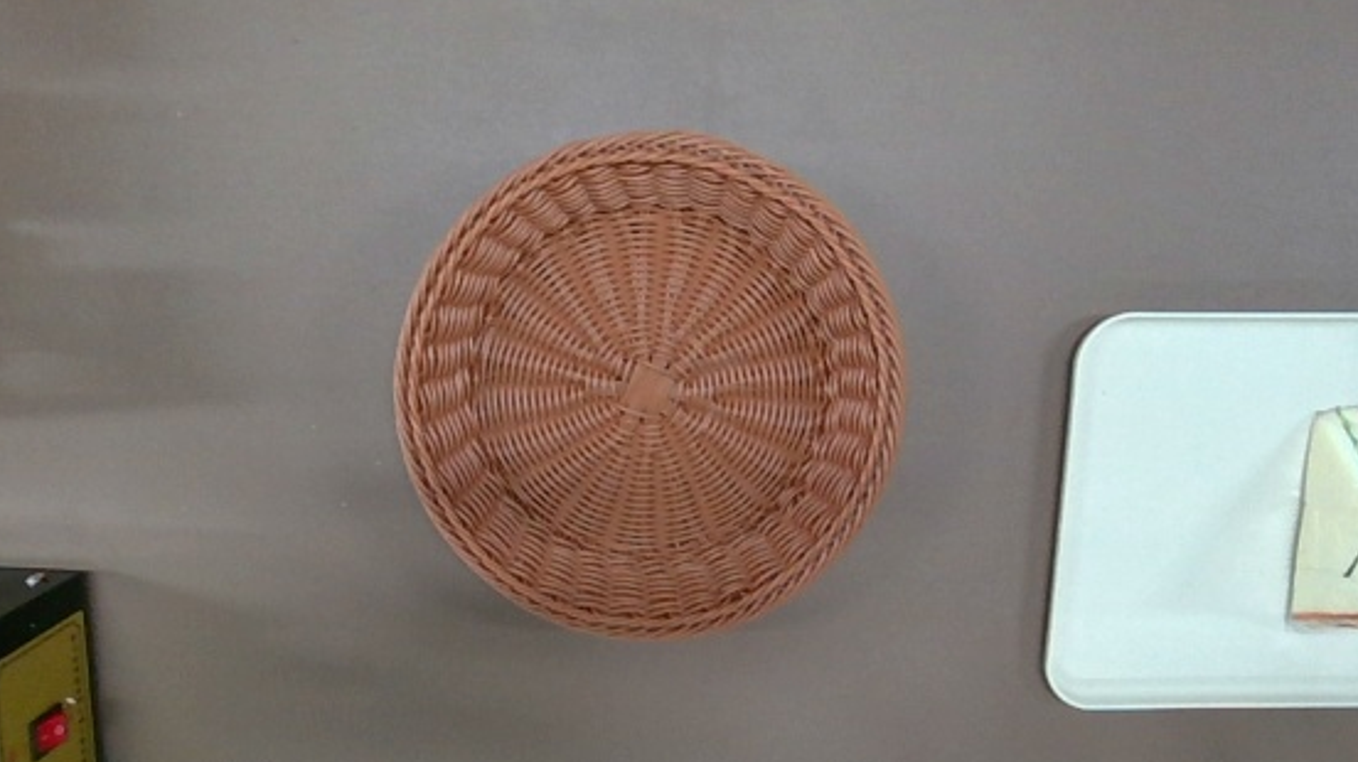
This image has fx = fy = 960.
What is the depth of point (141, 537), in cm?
62.4
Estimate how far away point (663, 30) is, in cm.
56.2
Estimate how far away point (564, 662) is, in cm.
64.4
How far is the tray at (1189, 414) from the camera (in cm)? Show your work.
Physical size ≈ 26.7 cm
Edges: (1231, 315), (1231, 706)
Apparent size = 706 - 315 = 391 px
Distance from the camera = focal length * physical size / apparent size = 960 * 26.7 / 391 = 65.6 cm
